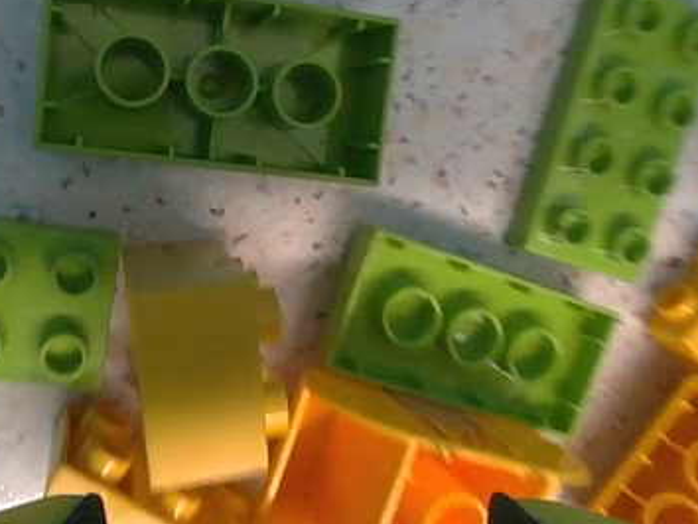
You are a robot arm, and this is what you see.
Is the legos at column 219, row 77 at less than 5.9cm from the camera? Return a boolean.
False
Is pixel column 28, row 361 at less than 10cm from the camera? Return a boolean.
False
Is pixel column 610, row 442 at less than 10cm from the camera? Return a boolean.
False
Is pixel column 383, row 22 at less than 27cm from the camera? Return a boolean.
True
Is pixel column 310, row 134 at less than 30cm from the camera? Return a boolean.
True
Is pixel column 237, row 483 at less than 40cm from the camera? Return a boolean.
True
